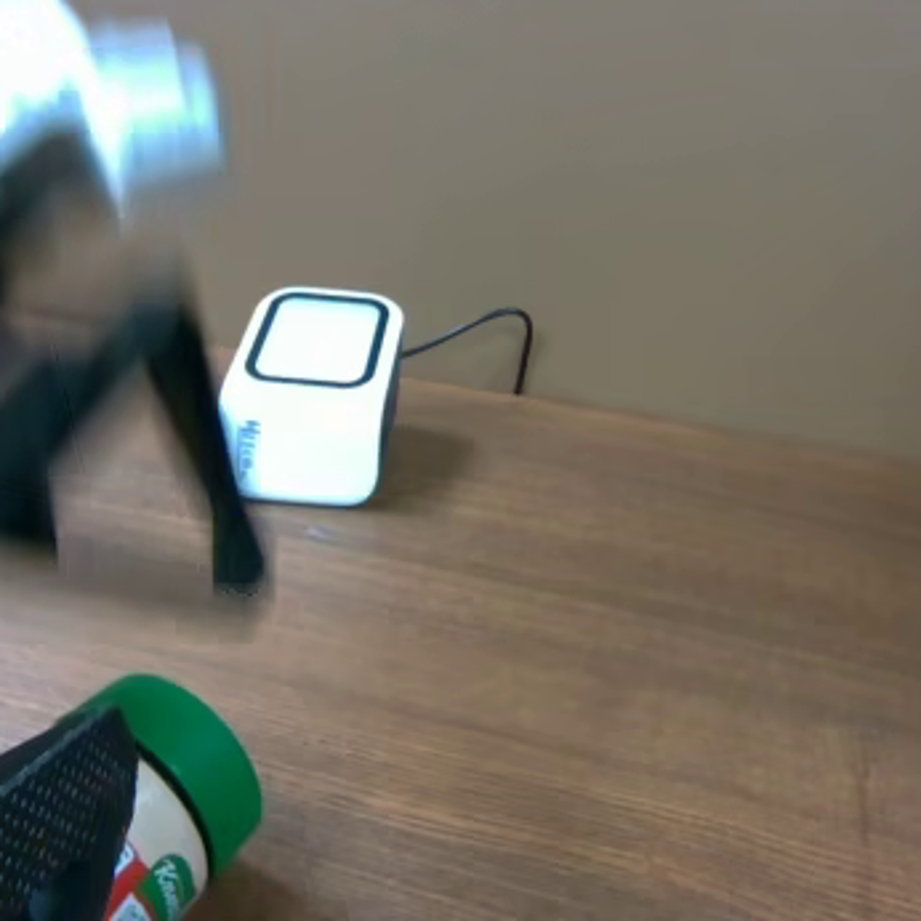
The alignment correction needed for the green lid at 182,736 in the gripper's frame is 0.106 metres left and 0.108 metres down.
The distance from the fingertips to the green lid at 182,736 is 0.191 metres.
